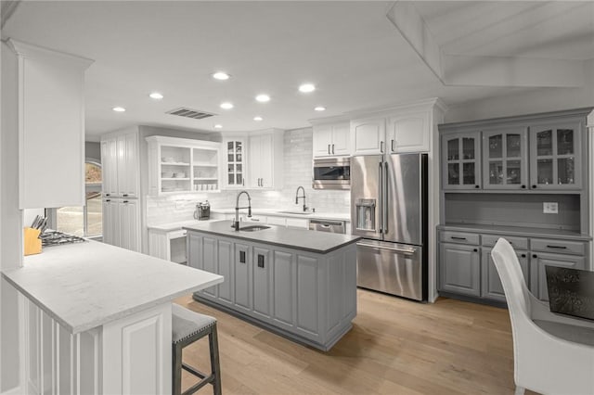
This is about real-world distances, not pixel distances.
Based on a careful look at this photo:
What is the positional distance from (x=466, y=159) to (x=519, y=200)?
793 mm

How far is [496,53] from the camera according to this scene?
2.94 metres

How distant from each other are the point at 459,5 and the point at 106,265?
301cm

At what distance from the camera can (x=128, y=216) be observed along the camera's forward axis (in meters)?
5.29

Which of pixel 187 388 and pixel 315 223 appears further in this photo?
pixel 315 223

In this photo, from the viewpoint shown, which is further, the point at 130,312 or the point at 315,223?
the point at 315,223

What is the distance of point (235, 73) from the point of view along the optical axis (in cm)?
271

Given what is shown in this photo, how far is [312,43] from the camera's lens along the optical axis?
2135 millimetres

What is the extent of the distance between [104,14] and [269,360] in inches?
106

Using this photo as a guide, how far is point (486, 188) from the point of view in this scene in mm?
3645

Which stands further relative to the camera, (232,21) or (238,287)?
(238,287)

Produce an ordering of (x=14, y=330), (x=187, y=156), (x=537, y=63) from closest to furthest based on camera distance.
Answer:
(x=14, y=330)
(x=537, y=63)
(x=187, y=156)

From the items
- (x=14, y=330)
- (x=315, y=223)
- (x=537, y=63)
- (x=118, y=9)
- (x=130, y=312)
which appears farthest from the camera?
(x=315, y=223)

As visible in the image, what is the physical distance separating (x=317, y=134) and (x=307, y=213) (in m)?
1.35

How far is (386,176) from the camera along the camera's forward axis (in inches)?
153

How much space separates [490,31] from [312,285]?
256 cm

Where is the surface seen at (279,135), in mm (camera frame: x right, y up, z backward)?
(-322, 1158, -5750)

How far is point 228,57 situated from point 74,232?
6.37 metres

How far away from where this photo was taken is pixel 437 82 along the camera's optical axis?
3.02 m

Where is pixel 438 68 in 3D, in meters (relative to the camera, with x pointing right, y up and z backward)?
(1.29, 1.18, -2.79)

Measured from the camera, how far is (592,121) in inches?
112

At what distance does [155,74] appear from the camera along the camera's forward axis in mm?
2705

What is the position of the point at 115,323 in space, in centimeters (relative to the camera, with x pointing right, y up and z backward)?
(-83, -58, -140)
